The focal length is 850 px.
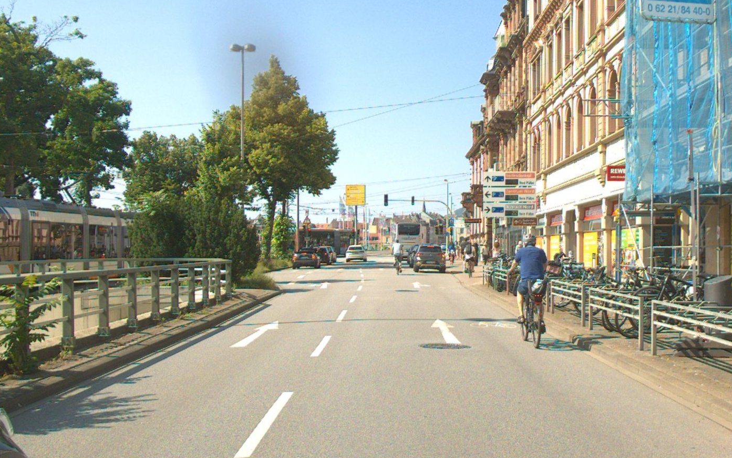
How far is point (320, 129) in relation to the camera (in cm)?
5706

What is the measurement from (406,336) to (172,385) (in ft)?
18.2

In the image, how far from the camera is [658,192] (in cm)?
1865

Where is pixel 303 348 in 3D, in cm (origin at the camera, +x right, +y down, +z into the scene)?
(-98, 182, 1357)

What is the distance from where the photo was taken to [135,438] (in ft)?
24.4

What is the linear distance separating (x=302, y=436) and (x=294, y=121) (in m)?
51.5

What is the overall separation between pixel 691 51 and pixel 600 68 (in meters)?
15.2

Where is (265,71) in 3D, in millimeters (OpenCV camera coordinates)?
(-6839, -10220, 58765)

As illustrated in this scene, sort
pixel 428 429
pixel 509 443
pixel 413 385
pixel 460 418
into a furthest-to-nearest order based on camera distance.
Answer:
pixel 413 385 > pixel 460 418 > pixel 428 429 > pixel 509 443

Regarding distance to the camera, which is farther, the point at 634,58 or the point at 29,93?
the point at 29,93

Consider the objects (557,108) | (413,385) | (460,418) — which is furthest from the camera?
(557,108)

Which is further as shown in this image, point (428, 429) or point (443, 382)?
point (443, 382)

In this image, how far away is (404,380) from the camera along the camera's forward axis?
32.8ft

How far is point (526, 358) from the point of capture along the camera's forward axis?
39.9 feet

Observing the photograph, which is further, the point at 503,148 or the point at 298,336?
the point at 503,148

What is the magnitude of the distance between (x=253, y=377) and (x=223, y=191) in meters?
26.7

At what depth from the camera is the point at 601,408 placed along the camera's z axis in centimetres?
825

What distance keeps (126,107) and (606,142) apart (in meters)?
41.6

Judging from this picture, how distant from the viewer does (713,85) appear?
1602cm

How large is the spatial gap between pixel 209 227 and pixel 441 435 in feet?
78.6

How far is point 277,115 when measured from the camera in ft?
188

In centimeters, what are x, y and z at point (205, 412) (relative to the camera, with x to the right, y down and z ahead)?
(-159, 173, 847)

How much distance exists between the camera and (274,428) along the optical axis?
752 centimetres
